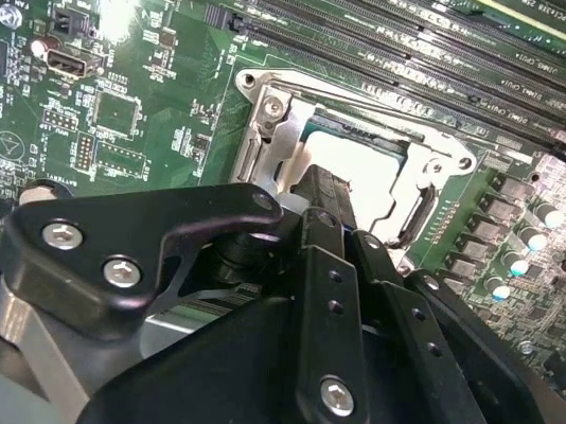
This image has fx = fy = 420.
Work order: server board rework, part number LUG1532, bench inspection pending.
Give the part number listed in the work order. LUG1532
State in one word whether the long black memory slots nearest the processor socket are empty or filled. Empty
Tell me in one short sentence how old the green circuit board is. I can't tell the board's age from the photo.
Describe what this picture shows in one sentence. A black robotic hand with several jointed fingers reaches over a green computer motherboard, near a processor in its metal-framed socket.
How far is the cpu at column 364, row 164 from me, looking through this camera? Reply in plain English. Somewhere near 16.6 cm.
